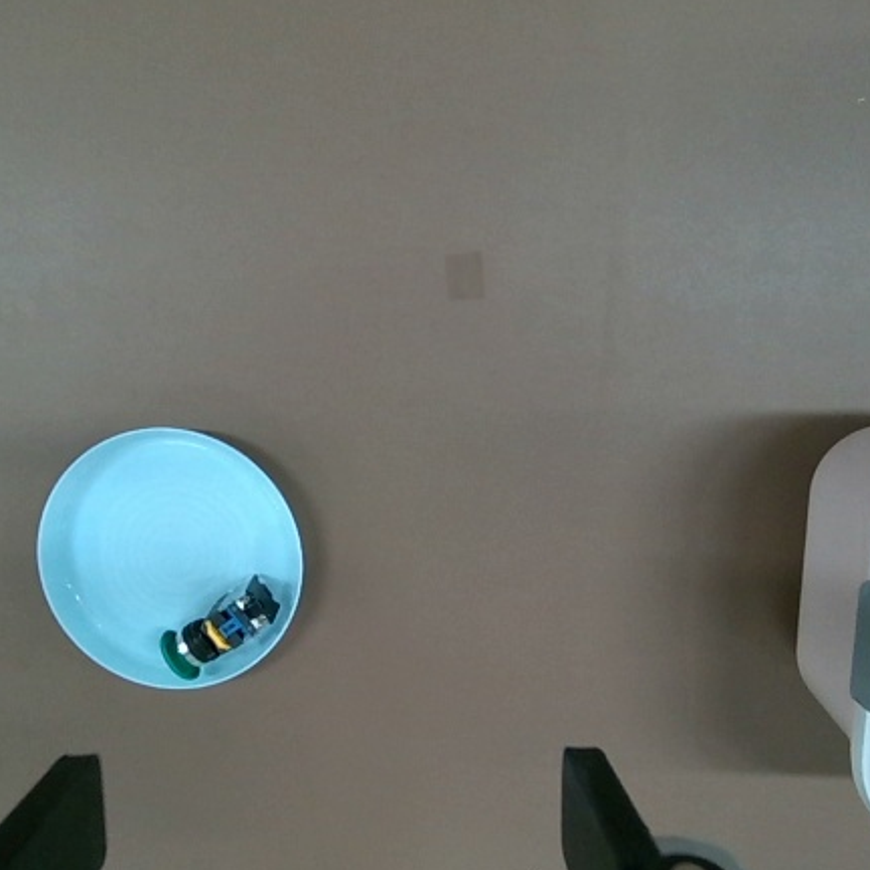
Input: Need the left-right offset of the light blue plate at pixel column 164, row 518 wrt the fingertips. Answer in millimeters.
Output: left by 146
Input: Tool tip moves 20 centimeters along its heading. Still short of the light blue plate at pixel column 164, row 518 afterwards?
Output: yes
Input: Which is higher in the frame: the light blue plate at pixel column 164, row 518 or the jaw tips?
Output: the light blue plate at pixel column 164, row 518
